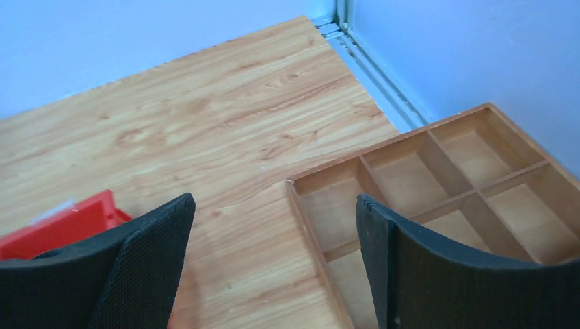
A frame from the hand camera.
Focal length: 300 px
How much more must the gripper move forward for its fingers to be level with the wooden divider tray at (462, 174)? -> Roughly 10.5 cm.
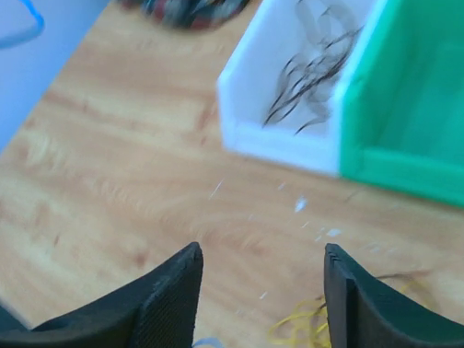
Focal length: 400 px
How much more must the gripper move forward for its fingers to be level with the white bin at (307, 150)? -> Roughly 16.4 cm.
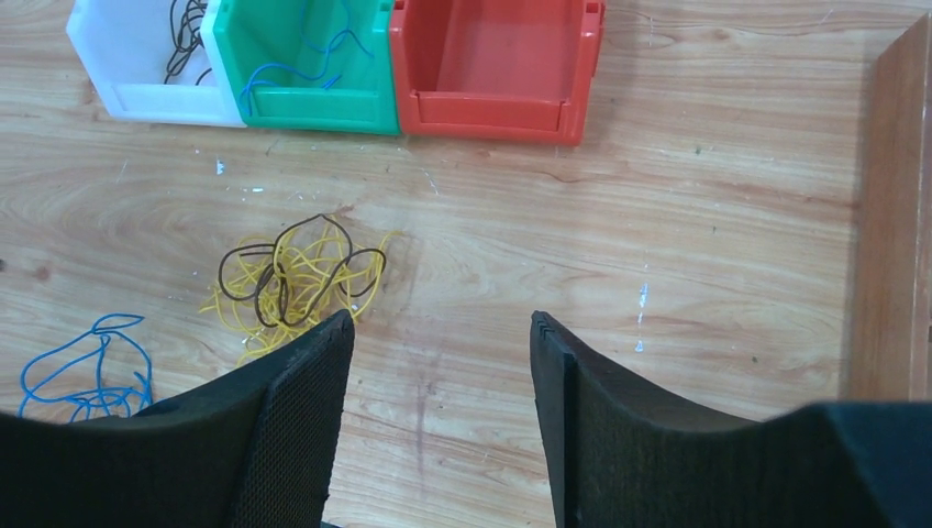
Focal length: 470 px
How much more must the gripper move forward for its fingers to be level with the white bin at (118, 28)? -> Roughly 28.4 cm.
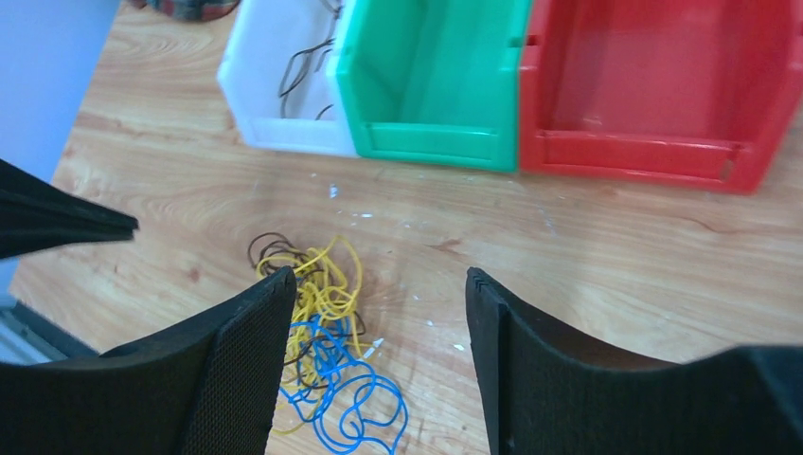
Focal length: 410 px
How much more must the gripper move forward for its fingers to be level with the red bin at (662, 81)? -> Roughly 15.7 cm.
